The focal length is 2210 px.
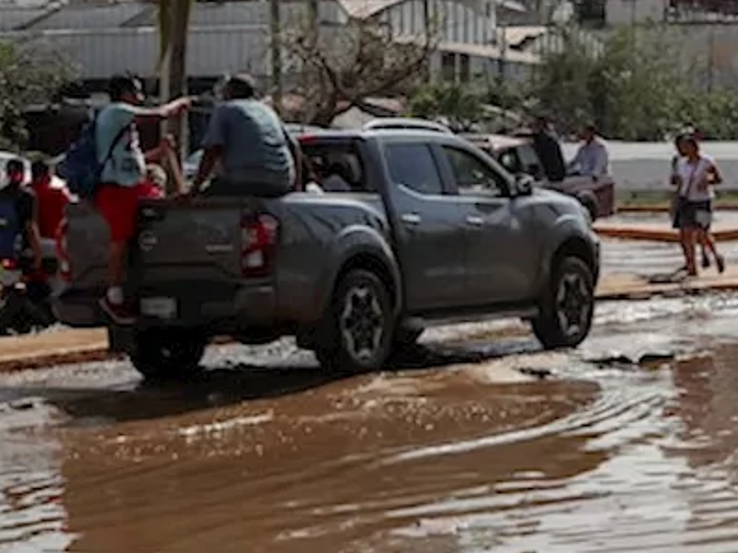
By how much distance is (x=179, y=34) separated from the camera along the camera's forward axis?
26.8 meters

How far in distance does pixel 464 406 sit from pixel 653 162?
35634 millimetres

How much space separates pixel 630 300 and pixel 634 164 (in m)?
26.9

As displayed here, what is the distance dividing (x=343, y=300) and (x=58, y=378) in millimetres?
2315

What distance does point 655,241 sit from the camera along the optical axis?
33.4 m

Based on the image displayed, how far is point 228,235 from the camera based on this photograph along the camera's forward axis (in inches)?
548

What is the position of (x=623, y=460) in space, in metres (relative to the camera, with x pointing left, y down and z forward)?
(-1.24, 0.90, 10.78)

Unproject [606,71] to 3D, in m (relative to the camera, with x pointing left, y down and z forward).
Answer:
(-7.77, -6.72, 71.93)

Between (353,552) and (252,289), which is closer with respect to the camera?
(353,552)

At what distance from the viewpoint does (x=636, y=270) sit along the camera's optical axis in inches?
1036

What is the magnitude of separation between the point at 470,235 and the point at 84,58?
59.0 meters

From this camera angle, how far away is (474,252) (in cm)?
1602

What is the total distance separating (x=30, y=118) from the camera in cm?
6409

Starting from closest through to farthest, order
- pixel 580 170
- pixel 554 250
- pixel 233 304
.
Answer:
pixel 233 304 → pixel 554 250 → pixel 580 170

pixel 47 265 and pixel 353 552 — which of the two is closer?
pixel 353 552

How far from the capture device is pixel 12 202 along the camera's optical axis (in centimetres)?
1701

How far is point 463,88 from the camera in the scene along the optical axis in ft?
228

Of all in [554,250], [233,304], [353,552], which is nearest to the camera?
[353,552]

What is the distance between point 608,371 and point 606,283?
8.27 meters

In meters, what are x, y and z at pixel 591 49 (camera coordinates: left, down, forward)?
(-7.54, -7.71, 74.50)

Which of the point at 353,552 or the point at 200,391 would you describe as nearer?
the point at 353,552

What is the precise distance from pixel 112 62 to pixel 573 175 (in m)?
47.3

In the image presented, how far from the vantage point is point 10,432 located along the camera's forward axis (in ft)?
41.1
